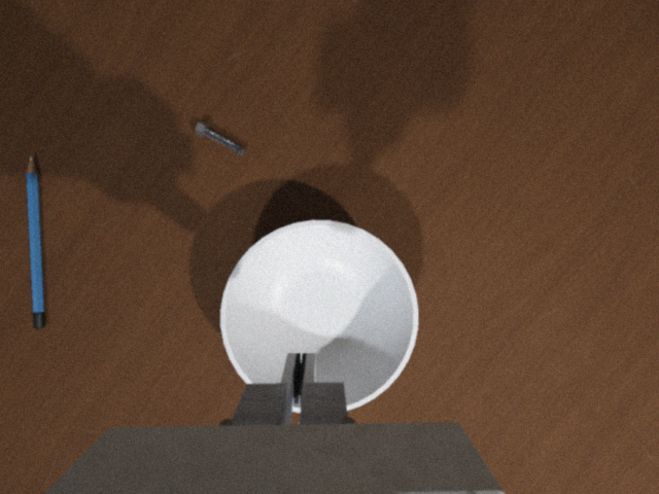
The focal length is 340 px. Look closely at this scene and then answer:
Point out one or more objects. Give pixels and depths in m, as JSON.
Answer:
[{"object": "pencil", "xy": [35, 246], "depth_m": 0.256}, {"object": "bolt", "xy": [205, 131], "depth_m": 0.252}, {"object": "bowl", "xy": [321, 309], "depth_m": 0.266}]

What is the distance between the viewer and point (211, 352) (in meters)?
0.27

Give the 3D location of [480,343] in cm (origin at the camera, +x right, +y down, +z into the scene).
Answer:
(12.2, 7.8, 27.4)

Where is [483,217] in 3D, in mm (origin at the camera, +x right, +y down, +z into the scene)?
(122, -23, 268)

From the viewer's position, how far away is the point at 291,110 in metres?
0.26

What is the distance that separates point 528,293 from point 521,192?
0.266 feet

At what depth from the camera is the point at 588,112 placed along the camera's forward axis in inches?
10.41

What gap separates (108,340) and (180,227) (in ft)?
0.35

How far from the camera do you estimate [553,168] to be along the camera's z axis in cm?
26.7

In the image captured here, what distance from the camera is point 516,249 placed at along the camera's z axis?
270mm

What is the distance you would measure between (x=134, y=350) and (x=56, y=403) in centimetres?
7.6

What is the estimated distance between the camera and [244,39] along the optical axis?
0.838 ft

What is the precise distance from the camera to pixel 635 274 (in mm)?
273

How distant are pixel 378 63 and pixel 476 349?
238 millimetres

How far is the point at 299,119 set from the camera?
26.0 centimetres
